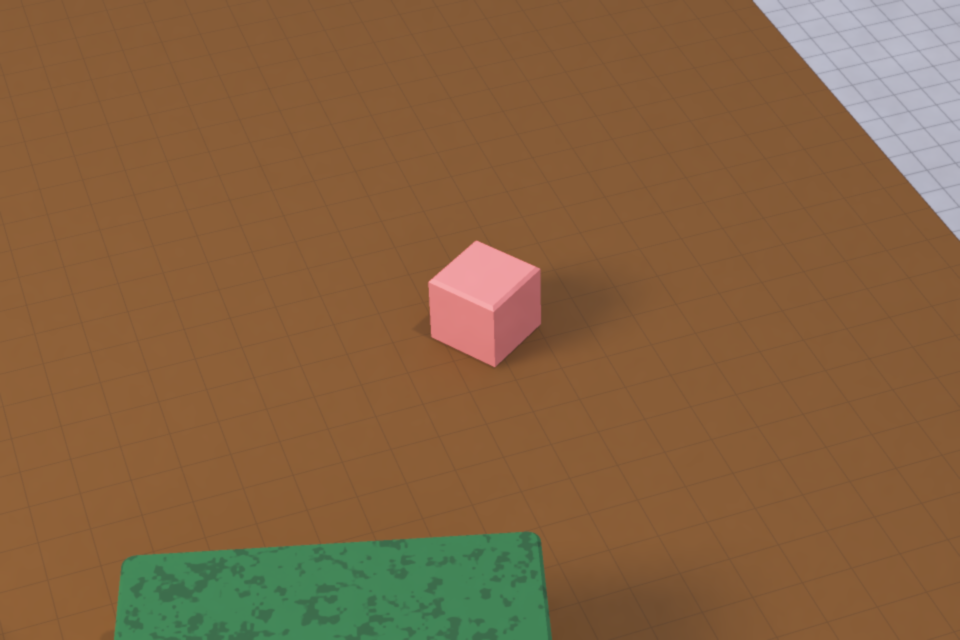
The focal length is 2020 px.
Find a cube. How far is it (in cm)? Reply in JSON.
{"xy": [485, 303], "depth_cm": 59.4}
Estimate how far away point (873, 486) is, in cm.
56.7
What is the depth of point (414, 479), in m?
0.57
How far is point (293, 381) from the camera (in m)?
0.60
